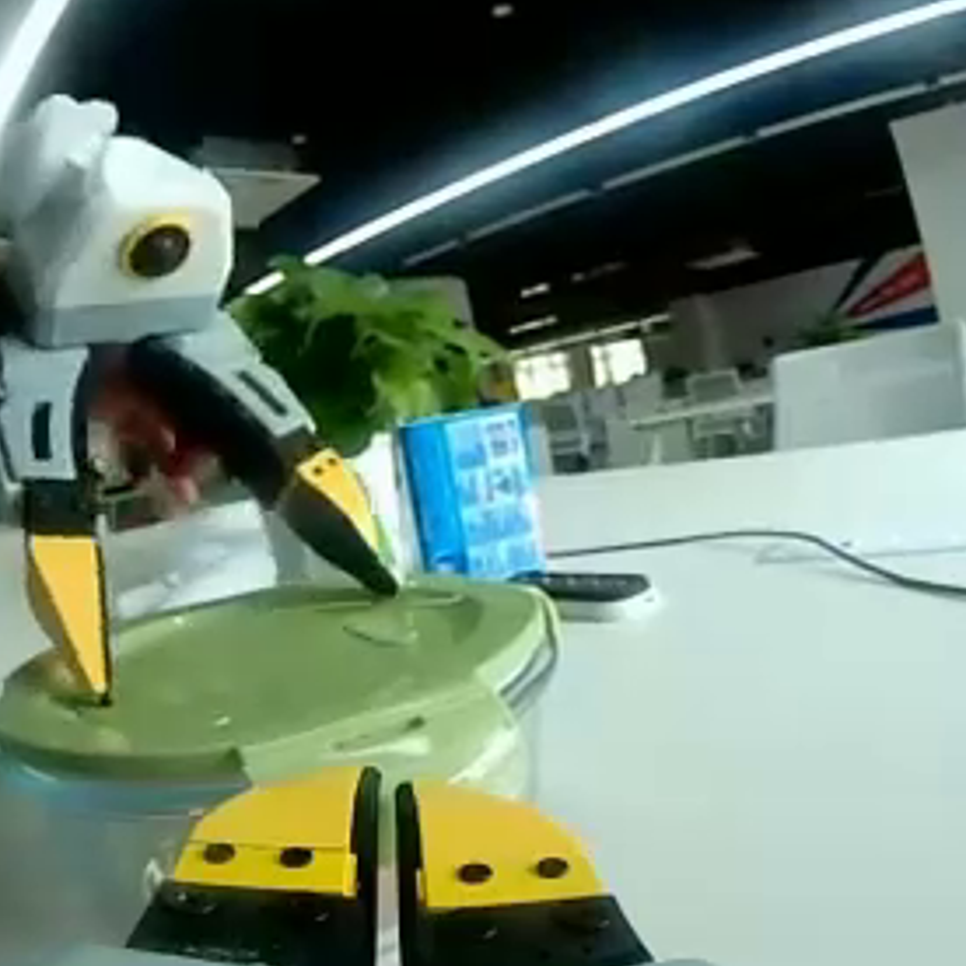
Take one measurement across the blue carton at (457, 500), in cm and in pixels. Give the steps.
Actual span ≈ 10.2 cm
Endpoints: (409, 508), (537, 487)
Apparent span = √((537 - 409)² + (508 - 487)²) = 130 px
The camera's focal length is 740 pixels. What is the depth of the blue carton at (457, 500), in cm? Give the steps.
Distance from the camera = focal length × actual span / apparent span = 740 × 10.2 / 130 = 58.1 cm
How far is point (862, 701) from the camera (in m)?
0.23
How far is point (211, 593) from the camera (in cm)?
55.2
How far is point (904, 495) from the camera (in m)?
0.54
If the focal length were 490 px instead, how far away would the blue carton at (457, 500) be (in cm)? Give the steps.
Distance from the camera = focal length × actual span / apparent span = 490 × 10.2 / 130 = 38.4 cm
